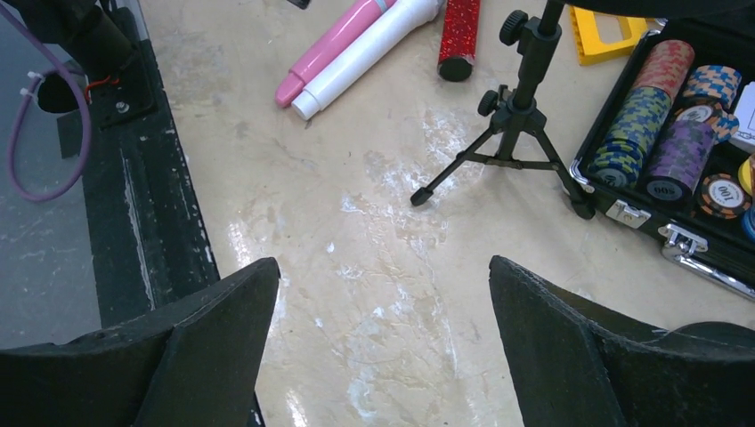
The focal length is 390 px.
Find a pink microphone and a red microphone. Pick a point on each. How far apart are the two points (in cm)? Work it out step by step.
Pink microphone: pixel (307, 61), depth ≈ 42.6 cm
Red microphone: pixel (449, 61), depth ≈ 40.7 cm
Difference in the image plane ≈ 15.4 cm
Depth difference = 42.6 − 40.7 = 1.9 cm
Total distance = √(difference in the image plane² + depth difference²) = √(15.4² + 1.9²) = 15.5 cm
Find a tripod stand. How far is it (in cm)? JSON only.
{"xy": [517, 117], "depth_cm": 30.2}
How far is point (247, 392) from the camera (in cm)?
11.8
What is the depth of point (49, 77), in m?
0.490
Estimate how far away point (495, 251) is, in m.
0.354
